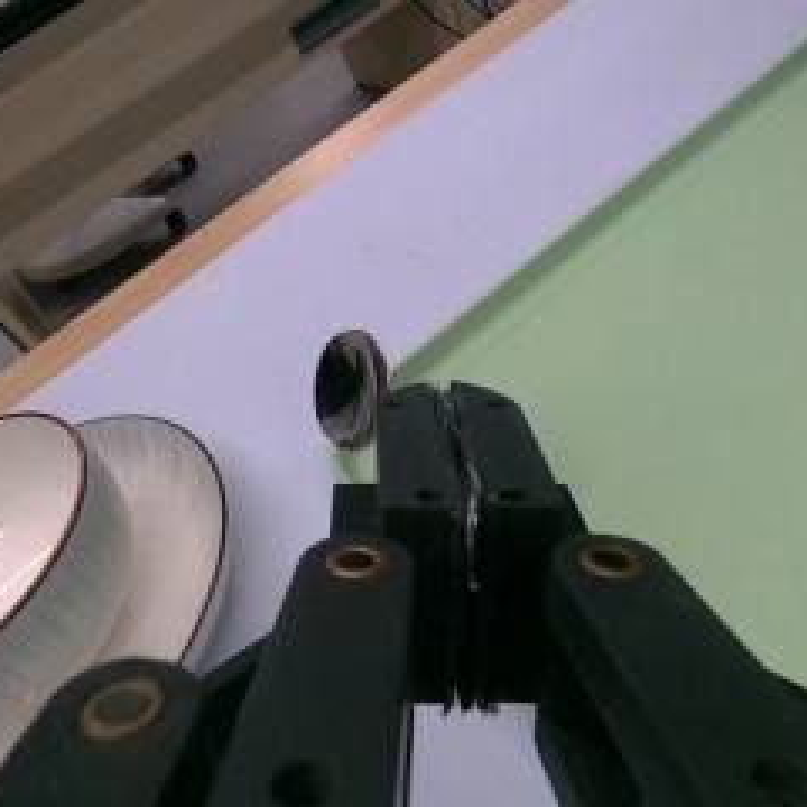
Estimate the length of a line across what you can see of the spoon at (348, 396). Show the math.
Actual span: about 3.3 cm
Edges: (342, 445), (358, 332)
Span in the image = sqrt((358 - 342)^2 + (445 - 332)^2) = 114 px
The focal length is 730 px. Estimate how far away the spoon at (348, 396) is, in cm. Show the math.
Depth = focal length * actual span / span in the image = 730 * 3.3 / 114 = 21.1 cm
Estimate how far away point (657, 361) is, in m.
0.267
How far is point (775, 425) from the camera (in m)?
0.231
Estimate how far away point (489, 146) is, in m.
0.419
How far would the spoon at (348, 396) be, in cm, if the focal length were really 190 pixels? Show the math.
Depth = focal length * actual span / span in the image = 190 * 3.3 / 114 = 5.5 cm
